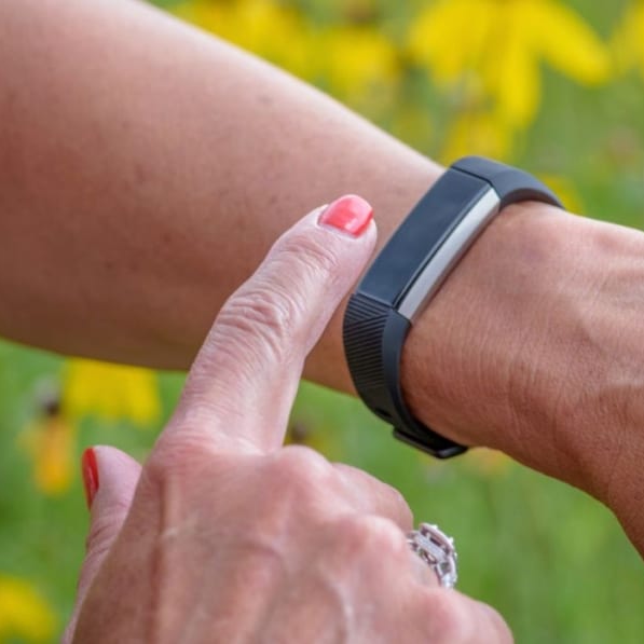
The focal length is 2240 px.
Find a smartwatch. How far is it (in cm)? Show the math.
Pixel: (420, 283)
Opposite edges: (367, 405), (479, 156)
Size in pixels = √((479 − 367)² + (405 − 156)²) = 273 px
Actual size ≈ 5.6 cm
Depth = focal length × actual size ÷ size in pixels = 2240 × 5.6 ÷ 273 = 45.9 cm
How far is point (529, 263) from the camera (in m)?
0.457
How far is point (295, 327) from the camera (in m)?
0.391
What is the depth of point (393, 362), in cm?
45.8
